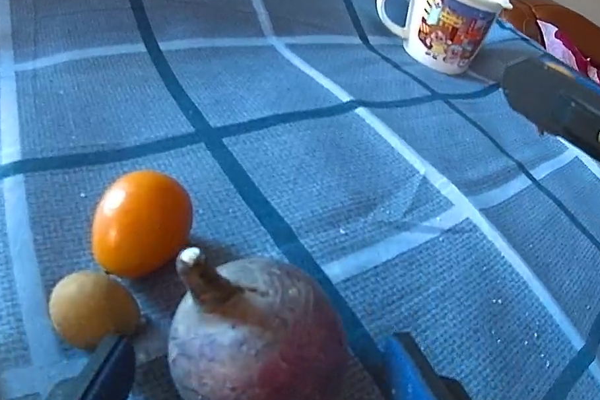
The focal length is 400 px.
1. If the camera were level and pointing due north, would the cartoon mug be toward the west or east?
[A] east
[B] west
[A]
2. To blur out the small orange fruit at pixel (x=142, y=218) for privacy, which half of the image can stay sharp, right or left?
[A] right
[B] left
[A]
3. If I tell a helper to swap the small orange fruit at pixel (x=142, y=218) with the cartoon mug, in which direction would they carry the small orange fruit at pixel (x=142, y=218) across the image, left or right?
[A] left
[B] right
[B]
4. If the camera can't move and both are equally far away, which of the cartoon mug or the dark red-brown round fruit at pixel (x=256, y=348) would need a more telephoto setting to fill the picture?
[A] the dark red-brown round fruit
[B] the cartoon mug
[A]
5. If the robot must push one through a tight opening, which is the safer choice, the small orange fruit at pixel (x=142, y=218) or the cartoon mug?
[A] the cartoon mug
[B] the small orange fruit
[B]
